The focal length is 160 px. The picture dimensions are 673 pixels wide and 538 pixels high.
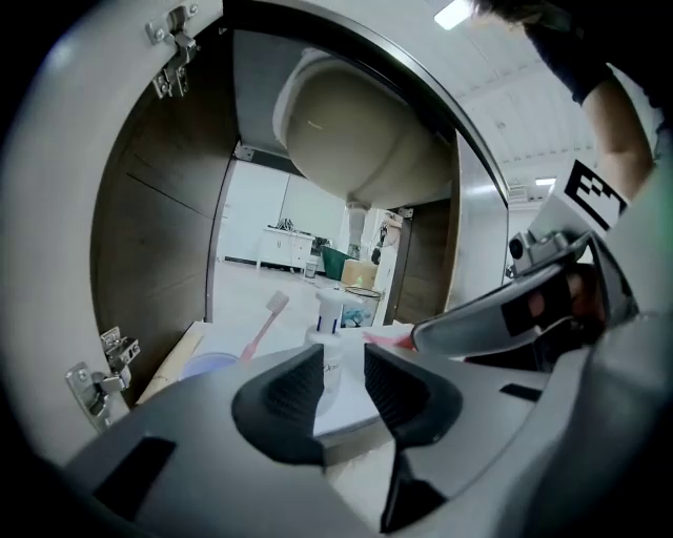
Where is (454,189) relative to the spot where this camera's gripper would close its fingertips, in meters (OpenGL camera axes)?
(0.160, 0.168, -0.076)

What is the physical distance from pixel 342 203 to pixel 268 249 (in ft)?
7.39

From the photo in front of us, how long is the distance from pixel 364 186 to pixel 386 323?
2.241 feet

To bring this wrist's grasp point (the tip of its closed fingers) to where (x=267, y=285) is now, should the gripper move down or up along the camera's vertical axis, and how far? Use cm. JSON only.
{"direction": "down", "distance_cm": 14.1}

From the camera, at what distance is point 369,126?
229 millimetres

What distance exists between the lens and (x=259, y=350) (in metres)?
0.28

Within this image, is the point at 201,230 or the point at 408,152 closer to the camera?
the point at 408,152

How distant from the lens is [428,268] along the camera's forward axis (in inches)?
24.03

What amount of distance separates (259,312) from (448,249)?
3.539ft

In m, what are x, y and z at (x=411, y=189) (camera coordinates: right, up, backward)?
(0.181, 0.196, -0.350)

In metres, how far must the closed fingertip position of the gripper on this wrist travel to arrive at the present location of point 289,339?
0.28

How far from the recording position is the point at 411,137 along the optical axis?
0.23 metres

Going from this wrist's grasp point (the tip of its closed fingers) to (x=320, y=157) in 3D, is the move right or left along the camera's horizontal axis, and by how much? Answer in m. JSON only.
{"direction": "left", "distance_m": 0.049}

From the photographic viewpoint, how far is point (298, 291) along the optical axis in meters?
1.74

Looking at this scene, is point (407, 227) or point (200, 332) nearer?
point (200, 332)

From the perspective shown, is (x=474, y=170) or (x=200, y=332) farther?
(x=200, y=332)

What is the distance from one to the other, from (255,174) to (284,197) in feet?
2.71

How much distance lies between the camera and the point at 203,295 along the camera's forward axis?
0.36m

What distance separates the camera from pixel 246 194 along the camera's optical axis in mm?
2946

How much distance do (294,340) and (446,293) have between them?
31.8cm

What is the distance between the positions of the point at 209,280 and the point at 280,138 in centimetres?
46.8

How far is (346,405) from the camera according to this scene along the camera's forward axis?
193 mm

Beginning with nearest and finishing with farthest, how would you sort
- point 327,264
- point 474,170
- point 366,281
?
point 474,170, point 366,281, point 327,264

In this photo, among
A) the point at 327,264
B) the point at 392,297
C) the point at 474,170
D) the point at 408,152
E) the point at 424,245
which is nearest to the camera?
the point at 474,170

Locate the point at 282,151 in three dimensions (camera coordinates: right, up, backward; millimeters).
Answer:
(-190, 397, -451)

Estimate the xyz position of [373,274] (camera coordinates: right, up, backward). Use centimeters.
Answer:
(64.0, -11.4, -283.6)

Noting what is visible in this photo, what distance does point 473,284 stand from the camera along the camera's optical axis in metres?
0.22
